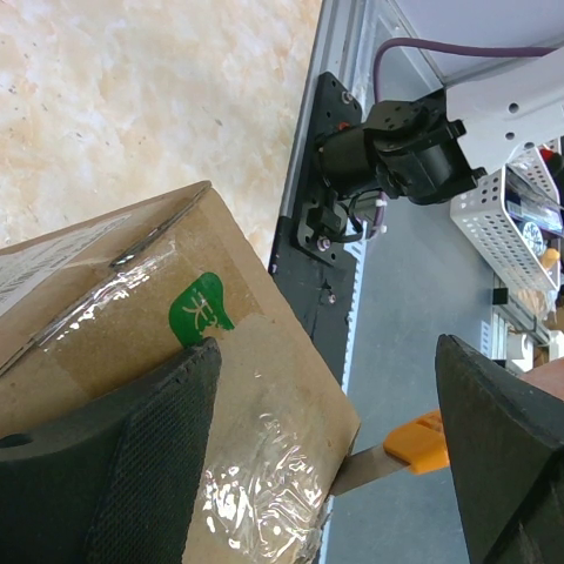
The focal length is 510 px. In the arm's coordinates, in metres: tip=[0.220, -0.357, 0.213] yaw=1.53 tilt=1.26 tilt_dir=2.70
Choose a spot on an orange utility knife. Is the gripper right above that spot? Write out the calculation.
Orange utility knife: pixel (411, 449)
Going straight down, the gripper lands at: (259, 351)
Error right in the image ≈ 0.057 m
Error up in the image ≈ -0.035 m
Image right, in the arm's axes = (cos(yaw), sin(yaw)) = (cos(1.53), sin(1.53)) = (0.041, 0.999)
Image up, in the arm's axes = (-sin(yaw), cos(yaw)) = (-0.999, 0.041)
Move = error right × image right + error up × image up = 0.057 × (0.041, 0.999) + (-0.035) × (-0.999, 0.041) = (0.037, 0.056) m
New position = tip + move = (0.220, -0.357) + (0.037, 0.056) = (0.257, -0.301) m
Length of the move = √(0.037² + 0.056²) = 0.067 m
Lined up (within 0.02 m)? 0.067 ≥ 0.02, so no
